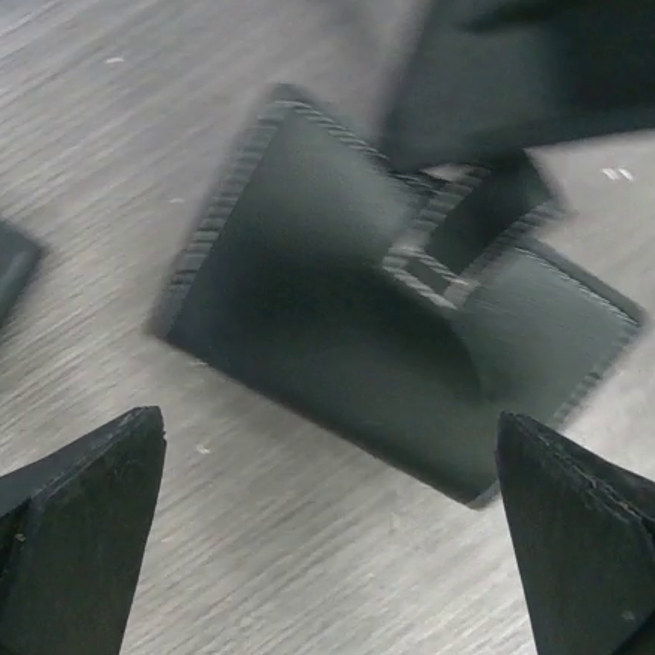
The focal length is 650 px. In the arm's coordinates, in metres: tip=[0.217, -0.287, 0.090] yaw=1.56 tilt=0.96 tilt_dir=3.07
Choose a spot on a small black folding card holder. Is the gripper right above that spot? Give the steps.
Small black folding card holder: at (369, 293)
Going straight down, the gripper lands at: (322, 424)
Error right in the picture ~ 0.011 m
Error up in the picture ~ 0.031 m
Picture right, in the arm's axes = (cos(yaw), sin(yaw)) = (cos(1.56), sin(1.56)) = (0.011, 1.000)
Picture up, in the arm's axes = (-sin(yaw), cos(yaw)) = (-1.000, 0.011)
Move = error right * picture right + error up * picture up = 0.011 * (0.011, 1.000) + 0.031 * (-1.000, 0.011) = (-0.031, 0.011) m
Goal = tip + move = (0.217, -0.287) + (-0.031, 0.011) = (0.186, -0.276) m
Distance to move = sqrt((-0.031)**2 + 0.011**2) = 0.033 m
Lined up (within 0.02 m)? 0.033 >= 0.02, so no
